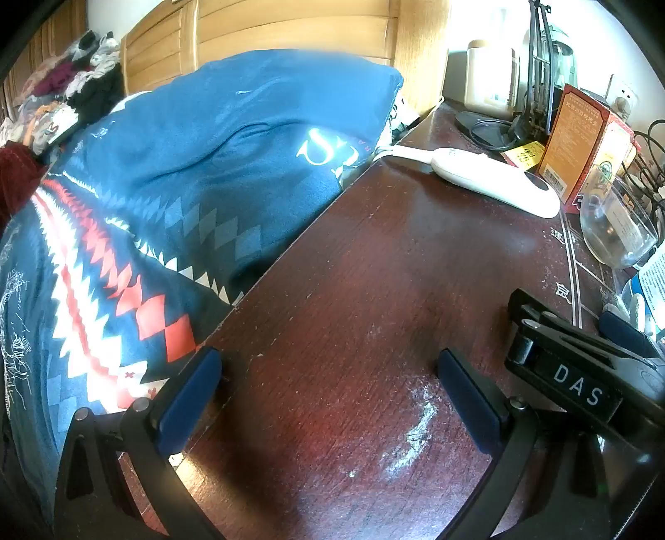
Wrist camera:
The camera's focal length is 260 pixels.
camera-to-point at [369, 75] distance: 20.8cm
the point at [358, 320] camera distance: 12.7cm
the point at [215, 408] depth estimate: 10.1cm
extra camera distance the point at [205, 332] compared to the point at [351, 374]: 4.4cm
